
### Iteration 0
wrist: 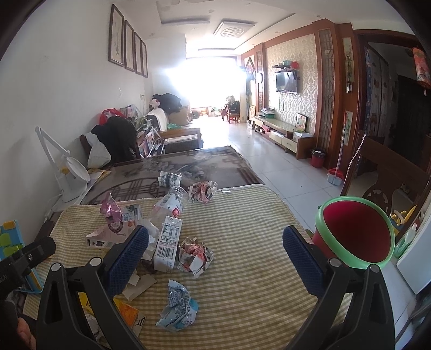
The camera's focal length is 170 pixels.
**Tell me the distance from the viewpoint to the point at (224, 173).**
61.9 centimetres

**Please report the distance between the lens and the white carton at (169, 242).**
28.3 centimetres

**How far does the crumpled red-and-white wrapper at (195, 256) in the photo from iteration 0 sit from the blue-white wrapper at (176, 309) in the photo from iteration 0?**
9.6 centimetres


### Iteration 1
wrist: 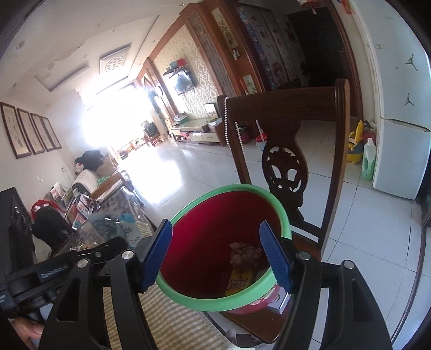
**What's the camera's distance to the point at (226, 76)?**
198.9 centimetres

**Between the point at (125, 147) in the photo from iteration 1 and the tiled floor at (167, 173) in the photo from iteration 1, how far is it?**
278.0 centimetres

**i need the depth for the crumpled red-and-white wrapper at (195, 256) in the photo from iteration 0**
24.8 centimetres

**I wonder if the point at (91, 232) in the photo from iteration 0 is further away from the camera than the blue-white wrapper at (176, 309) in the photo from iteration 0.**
Yes

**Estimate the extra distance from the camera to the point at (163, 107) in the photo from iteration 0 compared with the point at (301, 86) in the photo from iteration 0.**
70.7 centimetres

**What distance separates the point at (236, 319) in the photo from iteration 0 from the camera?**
19.7 centimetres

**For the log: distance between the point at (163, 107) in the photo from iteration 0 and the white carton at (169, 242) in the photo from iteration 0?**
338.7 centimetres

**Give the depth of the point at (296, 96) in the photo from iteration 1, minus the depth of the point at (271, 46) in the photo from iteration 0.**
-240.5 centimetres

